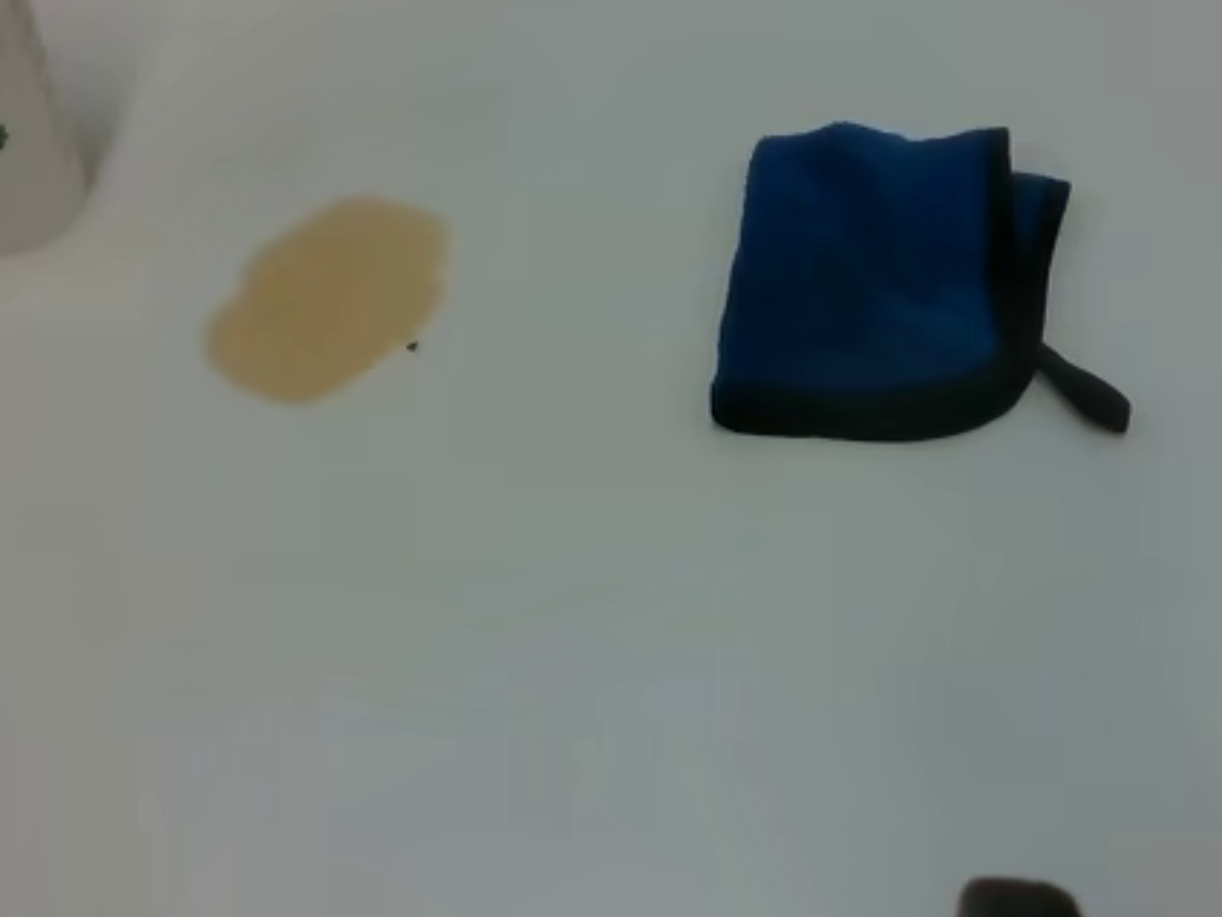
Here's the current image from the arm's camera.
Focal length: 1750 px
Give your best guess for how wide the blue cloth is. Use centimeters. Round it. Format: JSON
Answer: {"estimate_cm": 10}
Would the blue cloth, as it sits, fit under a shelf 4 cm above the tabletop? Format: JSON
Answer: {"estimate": true}
